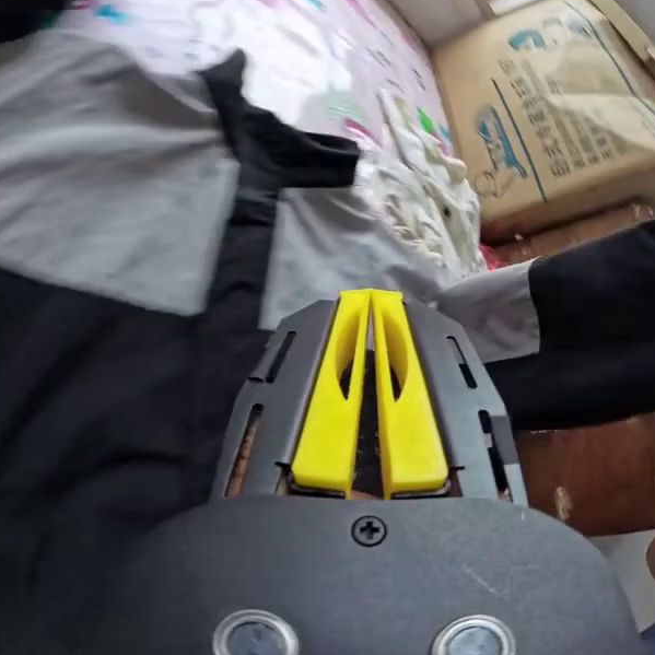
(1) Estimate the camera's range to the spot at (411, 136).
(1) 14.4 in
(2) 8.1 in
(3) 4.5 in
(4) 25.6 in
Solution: 4
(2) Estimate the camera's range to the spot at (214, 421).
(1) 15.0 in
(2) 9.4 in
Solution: 2
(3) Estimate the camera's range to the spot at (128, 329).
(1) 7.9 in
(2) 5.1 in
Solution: 1
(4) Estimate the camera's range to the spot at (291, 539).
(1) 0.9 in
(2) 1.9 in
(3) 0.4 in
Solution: 2
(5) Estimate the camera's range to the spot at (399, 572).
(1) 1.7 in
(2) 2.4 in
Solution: 1
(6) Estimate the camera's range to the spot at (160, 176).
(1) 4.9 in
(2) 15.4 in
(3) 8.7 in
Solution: 3
